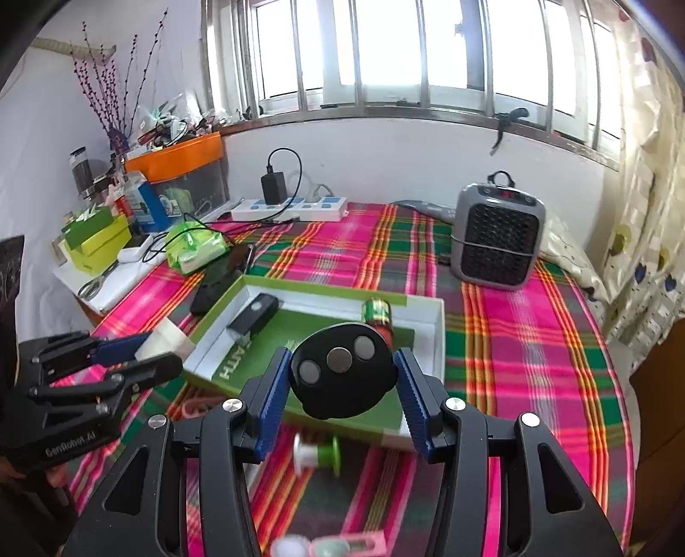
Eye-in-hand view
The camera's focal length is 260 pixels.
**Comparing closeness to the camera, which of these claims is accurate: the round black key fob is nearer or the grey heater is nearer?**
The round black key fob is nearer

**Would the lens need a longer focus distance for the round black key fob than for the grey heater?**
No

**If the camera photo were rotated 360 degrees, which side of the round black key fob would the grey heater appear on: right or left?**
Right

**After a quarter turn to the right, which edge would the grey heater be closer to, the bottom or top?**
Bottom

